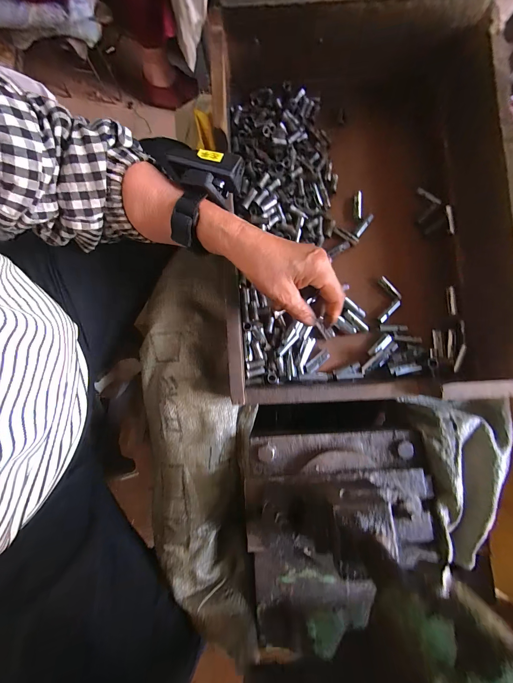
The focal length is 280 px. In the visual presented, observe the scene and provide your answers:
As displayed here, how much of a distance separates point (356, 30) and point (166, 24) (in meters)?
0.632

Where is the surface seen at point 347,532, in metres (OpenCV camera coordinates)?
(0.079, 0.167, 0.242)

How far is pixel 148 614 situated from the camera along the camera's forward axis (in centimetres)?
32.7

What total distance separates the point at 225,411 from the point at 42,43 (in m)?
1.087

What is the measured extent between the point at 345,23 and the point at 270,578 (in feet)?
2.133

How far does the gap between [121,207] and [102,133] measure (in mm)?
62

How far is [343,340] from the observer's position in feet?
1.253

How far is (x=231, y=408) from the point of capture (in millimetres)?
379

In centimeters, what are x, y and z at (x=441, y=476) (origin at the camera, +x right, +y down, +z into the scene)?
(20.8, 15.1, 31.1)

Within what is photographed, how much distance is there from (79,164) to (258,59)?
27.8 cm

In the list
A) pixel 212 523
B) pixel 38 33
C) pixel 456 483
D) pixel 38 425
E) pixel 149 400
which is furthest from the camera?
pixel 38 33

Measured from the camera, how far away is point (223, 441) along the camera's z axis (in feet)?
1.184

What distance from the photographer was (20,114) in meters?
0.219

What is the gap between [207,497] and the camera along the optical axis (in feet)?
1.162

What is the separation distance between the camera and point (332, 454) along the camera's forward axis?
32.8cm

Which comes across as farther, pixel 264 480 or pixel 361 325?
pixel 361 325

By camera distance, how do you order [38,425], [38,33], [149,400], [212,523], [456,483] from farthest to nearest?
[38,33]
[149,400]
[212,523]
[456,483]
[38,425]

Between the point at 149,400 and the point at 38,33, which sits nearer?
the point at 149,400

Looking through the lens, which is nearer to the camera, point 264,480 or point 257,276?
point 257,276

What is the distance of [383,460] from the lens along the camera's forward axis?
33.5 centimetres

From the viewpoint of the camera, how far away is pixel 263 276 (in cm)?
26.4

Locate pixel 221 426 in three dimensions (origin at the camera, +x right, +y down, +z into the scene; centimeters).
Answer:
(-4.6, 11.2, 36.4)

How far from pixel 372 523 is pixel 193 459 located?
21.4 centimetres
